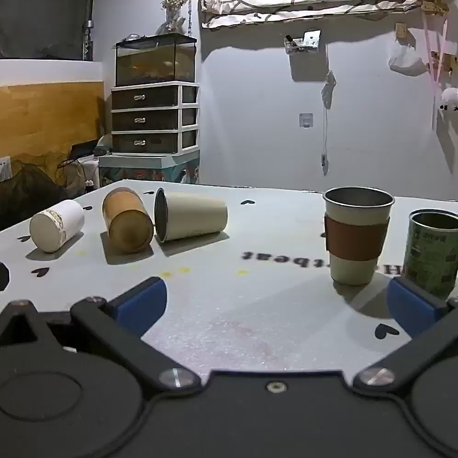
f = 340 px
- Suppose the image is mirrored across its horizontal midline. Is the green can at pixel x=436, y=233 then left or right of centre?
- right
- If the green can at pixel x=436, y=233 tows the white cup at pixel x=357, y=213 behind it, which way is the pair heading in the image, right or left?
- right
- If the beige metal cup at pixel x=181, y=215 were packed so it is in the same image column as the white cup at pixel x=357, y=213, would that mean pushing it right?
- yes
